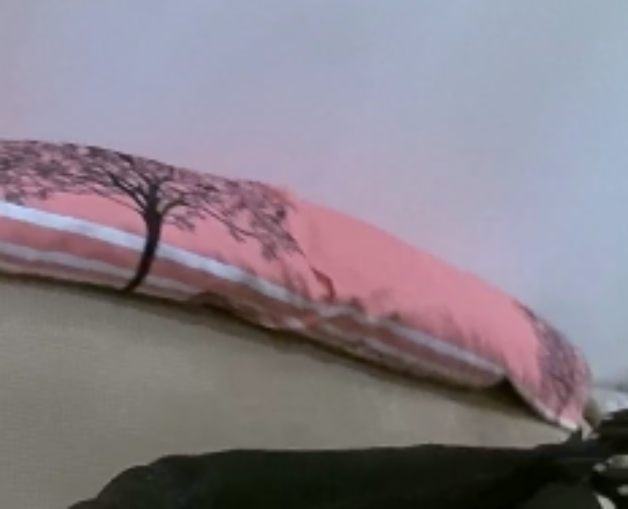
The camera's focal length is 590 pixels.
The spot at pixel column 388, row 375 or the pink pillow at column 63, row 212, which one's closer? I'd say the pink pillow at column 63, row 212.
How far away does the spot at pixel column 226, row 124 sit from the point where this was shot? It's roughly 52.5 centimeters from the lens.
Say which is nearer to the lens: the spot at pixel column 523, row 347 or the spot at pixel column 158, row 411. Pretty sure it's the spot at pixel column 158, row 411.
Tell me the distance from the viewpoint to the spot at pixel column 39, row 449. Looks like 24.7 centimeters.
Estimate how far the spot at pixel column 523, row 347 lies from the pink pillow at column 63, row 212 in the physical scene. Roughly 47.4 centimeters.
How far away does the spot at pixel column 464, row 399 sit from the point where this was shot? Approximately 57.7 centimeters.
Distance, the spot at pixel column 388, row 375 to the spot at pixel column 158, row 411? Straight line: 25.0 centimeters.
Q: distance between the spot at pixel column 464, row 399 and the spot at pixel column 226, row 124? I get 35.2 centimeters.
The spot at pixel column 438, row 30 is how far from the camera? I'd say 53.2 centimeters.
